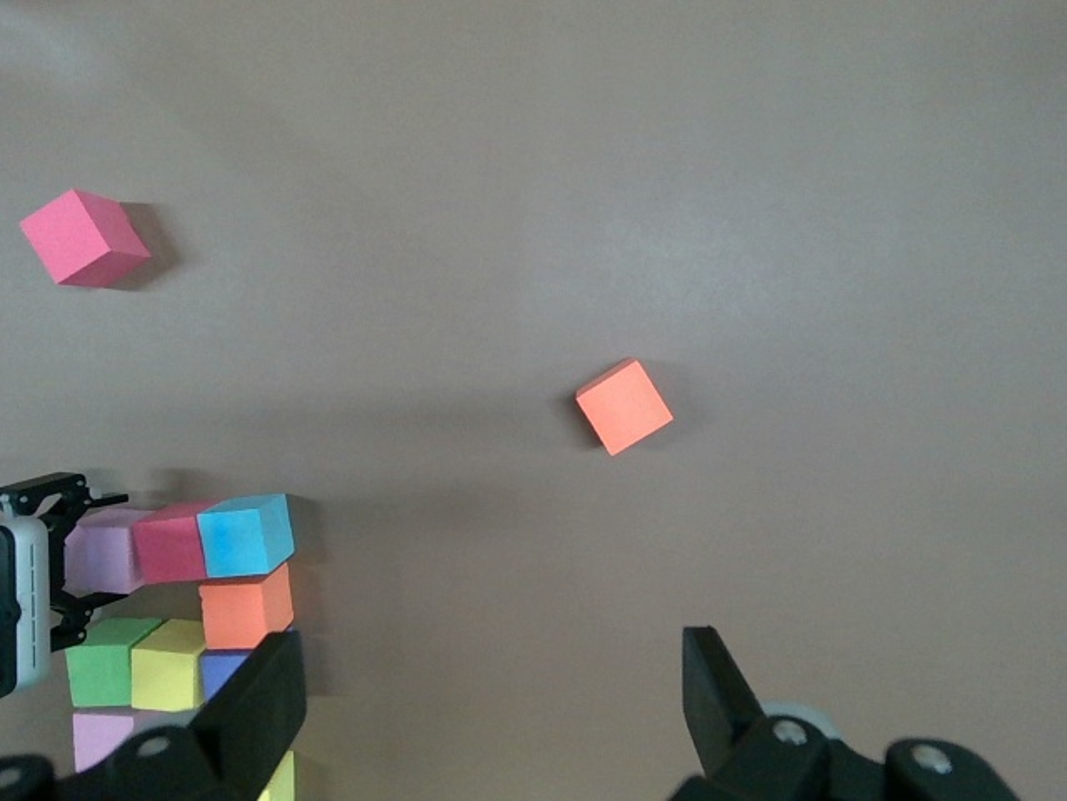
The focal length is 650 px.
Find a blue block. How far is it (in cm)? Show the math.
Pixel: (245, 533)
Edges: (239, 497), (253, 574)
Span in pixels = √((253 - 239)² + (574 - 497)²) = 78 px
True span ≈ 7.3 cm
Depth = focal length × true span / span in pixels = 650 × 7.3 / 78 = 60.8 cm
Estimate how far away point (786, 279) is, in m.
0.59
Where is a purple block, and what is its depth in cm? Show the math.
Pixel: (102, 554)
Edges: (101, 591), (110, 510)
Span in pixels = √((110 - 101)² + (591 - 510)²) = 81 px
True span ≈ 7.5 cm
Depth = focal length × true span / span in pixels = 650 × 7.5 / 81 = 60.2 cm
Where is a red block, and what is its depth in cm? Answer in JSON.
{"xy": [169, 534], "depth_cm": 57.6}
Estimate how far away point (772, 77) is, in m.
0.57
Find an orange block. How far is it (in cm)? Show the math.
Pixel: (624, 408)
Edges: (591, 425), (654, 387)
Span in pixels = √((654 - 591)² + (425 - 387)²) = 74 px
True span ≈ 6.2 cm
Depth = focal length × true span / span in pixels = 650 × 6.2 / 74 = 54.5 cm
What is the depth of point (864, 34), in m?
0.56
